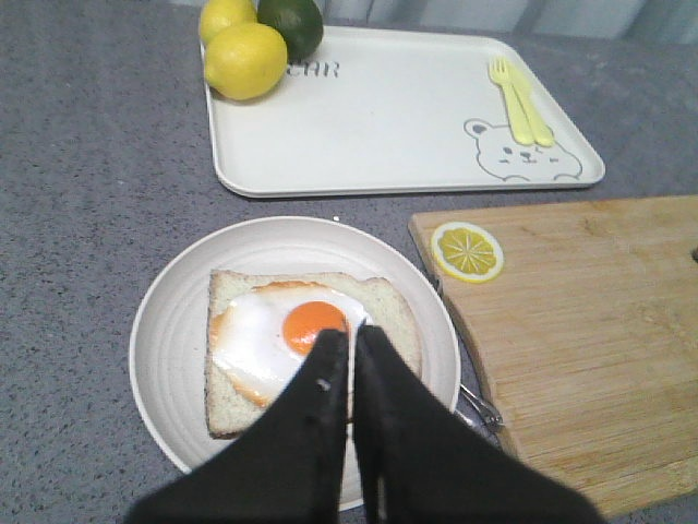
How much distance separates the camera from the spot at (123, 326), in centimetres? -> 33.7
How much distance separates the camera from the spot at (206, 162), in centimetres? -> 44.8
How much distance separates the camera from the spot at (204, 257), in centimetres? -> 35.9
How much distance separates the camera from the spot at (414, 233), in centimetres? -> 42.8
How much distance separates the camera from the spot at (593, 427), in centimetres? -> 33.6
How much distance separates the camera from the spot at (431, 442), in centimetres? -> 7.4
